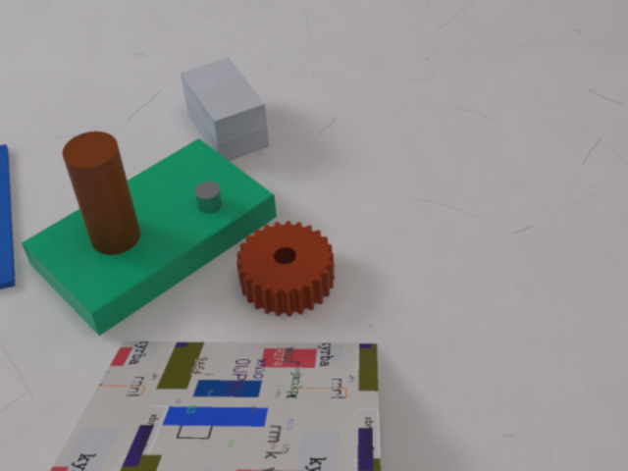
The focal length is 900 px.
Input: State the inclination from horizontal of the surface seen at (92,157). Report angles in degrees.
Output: About 0°
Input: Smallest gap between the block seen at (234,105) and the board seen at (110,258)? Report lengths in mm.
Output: About 4 mm
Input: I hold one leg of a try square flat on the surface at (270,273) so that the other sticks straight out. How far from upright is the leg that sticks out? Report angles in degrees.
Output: About 0°
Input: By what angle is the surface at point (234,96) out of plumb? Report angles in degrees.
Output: About 90°
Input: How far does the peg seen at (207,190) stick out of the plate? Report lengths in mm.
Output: About 8 mm
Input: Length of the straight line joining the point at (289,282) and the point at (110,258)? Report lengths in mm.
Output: About 71 mm
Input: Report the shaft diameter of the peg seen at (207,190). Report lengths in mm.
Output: About 10 mm
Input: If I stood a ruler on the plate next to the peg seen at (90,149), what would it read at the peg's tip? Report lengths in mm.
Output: About 45 mm
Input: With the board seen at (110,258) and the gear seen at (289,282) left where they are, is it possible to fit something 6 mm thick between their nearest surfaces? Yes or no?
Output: Yes
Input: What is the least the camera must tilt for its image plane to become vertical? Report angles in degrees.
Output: About 47°
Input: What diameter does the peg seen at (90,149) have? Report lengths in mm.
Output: About 20 mm
